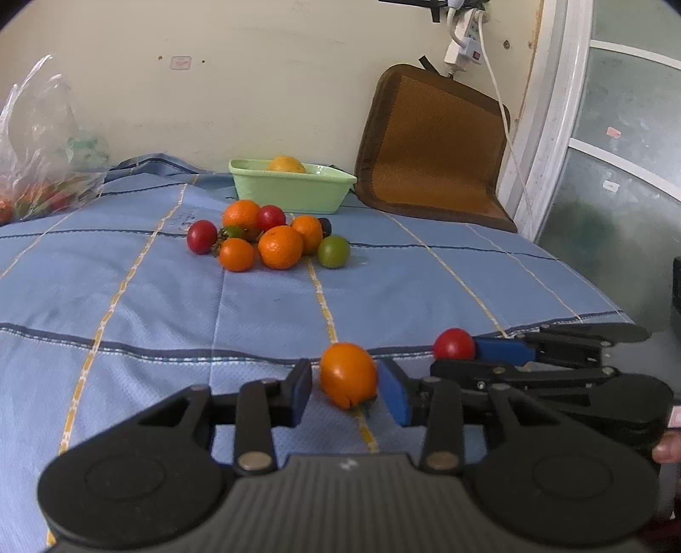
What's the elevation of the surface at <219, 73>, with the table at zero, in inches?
7.2 inches
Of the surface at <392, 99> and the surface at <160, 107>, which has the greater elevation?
The surface at <392, 99>
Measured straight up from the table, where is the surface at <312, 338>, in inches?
0.0 inches
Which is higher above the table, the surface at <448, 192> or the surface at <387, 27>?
The surface at <387, 27>
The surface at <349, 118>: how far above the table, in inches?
5.0 inches
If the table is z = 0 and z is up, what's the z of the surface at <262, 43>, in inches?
9.5 inches
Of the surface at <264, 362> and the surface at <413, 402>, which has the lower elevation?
The surface at <264, 362>
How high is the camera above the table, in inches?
5.2 inches
